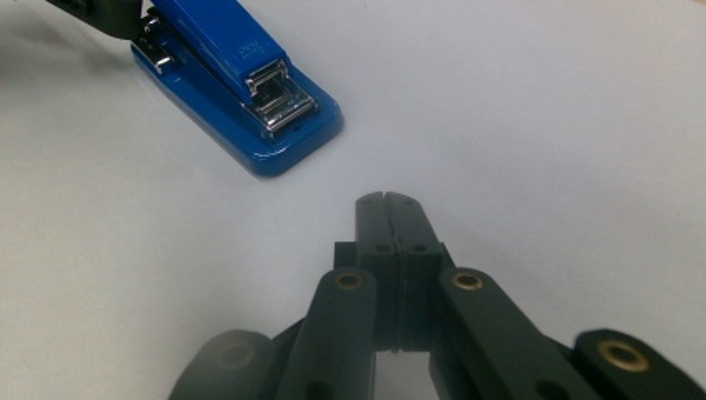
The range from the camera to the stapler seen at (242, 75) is 138 mm.
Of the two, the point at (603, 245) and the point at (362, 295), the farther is the point at (603, 245).
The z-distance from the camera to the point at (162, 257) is 137 mm.
